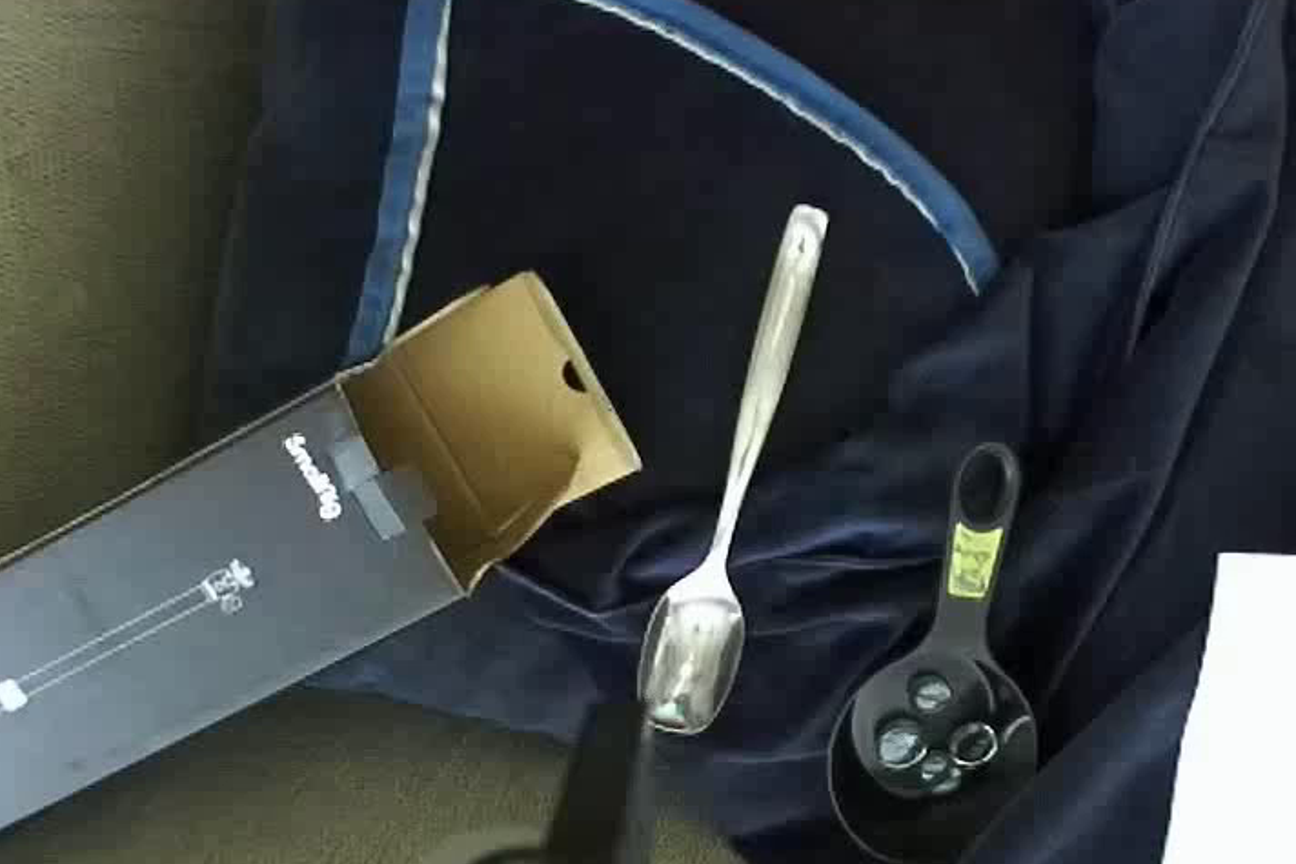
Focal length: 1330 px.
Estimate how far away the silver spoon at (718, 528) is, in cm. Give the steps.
True size ~ 20.6 cm
Edge pixels: (672, 732), (793, 207)
Size in pixels = sqrt((793 - 672)**2 + (732 - 207)**2) = 539 px
Depth = focal length * true size / size in pixels = 1330 * 20.6 / 539 = 50.8 cm
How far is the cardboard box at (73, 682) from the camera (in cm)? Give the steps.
True size ~ 8.6 cm
Edge pixels: (5, 559), (121, 767)
Size in pixels = sqrt((121 - 5)**2 + (767 - 559)**2) = 238 px
Depth = focal length * true size / size in pixels = 1330 * 8.6 / 238 = 48.1 cm
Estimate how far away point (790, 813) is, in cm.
55.0
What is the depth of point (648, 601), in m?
0.52
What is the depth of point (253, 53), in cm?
60.3
